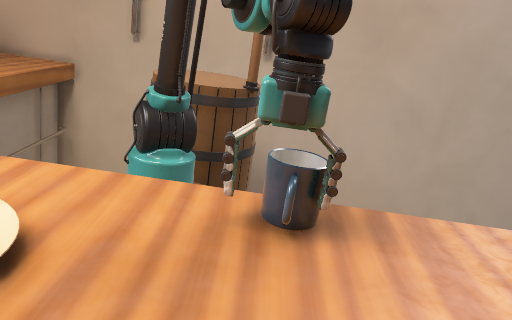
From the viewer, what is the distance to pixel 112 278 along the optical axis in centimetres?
42.7

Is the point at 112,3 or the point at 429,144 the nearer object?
the point at 112,3

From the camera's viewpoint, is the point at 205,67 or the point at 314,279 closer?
the point at 314,279

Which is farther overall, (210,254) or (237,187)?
(237,187)

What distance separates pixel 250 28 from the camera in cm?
55.4

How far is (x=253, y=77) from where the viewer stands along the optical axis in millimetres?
1295

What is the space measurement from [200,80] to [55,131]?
1087 mm

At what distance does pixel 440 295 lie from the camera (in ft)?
1.595

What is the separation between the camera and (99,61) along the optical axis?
1.961 meters

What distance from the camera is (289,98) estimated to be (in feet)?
1.570

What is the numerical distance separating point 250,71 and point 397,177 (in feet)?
3.725

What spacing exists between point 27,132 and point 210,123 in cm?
99.3

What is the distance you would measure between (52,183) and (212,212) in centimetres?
24.4

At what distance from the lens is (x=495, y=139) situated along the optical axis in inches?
79.47

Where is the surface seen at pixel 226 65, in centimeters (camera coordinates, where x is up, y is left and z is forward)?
(44.0, 13.7, 195.0)

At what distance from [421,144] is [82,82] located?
165.7 cm

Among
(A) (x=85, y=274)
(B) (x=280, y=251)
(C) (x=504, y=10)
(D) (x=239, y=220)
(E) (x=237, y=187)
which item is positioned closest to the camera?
(A) (x=85, y=274)

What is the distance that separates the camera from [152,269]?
0.452 metres

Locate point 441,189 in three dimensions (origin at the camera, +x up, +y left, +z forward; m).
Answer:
(-0.148, -0.931, 2.102)

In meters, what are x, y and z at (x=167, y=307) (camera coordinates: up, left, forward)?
(-0.140, 0.084, 0.397)

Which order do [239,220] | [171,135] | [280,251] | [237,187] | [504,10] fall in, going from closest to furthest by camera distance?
[280,251] → [239,220] → [171,135] → [237,187] → [504,10]

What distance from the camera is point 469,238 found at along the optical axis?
2.144 ft

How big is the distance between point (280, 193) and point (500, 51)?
1.788 m
